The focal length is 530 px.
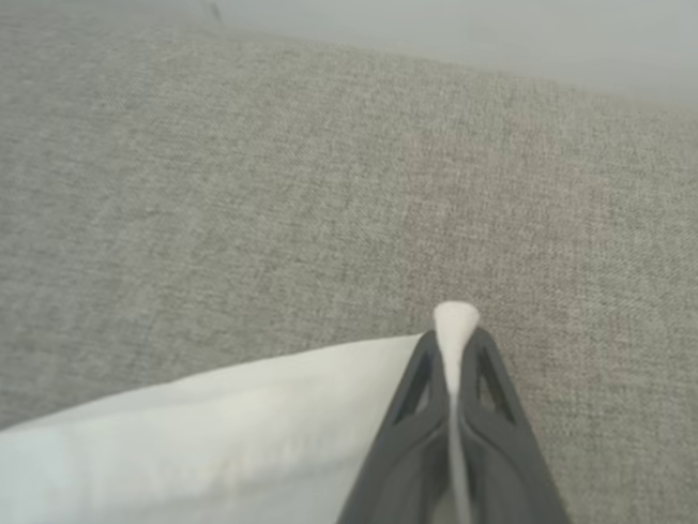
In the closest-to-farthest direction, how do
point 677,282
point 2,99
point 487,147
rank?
point 677,282
point 487,147
point 2,99

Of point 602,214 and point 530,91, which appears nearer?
point 602,214

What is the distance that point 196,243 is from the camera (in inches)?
4.52

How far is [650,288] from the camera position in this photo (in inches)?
3.86

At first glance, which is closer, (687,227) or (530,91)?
(687,227)

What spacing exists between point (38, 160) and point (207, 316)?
0.182 feet

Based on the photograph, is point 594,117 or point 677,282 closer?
point 677,282

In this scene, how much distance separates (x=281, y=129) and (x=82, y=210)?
0.044 m

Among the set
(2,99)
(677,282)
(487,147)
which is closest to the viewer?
(677,282)

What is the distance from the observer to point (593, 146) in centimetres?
11.9

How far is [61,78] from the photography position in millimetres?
149

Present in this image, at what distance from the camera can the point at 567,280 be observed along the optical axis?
10.1 centimetres

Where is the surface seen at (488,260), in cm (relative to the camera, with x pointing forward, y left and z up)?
(10.6, -2.9, 0.1)

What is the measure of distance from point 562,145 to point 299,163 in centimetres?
6.0

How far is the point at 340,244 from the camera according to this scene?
0.366 ft

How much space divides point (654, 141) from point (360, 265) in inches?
3.01

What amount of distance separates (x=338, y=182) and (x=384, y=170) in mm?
10

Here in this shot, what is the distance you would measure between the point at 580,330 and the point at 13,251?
0.111 m

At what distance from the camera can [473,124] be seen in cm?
12.3

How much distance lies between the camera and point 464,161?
11.9 centimetres

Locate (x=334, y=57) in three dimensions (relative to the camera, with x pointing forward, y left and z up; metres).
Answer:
(0.145, 0.003, 0.052)

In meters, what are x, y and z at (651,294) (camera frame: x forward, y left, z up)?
(0.097, -0.061, -0.006)

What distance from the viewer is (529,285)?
10.2 cm
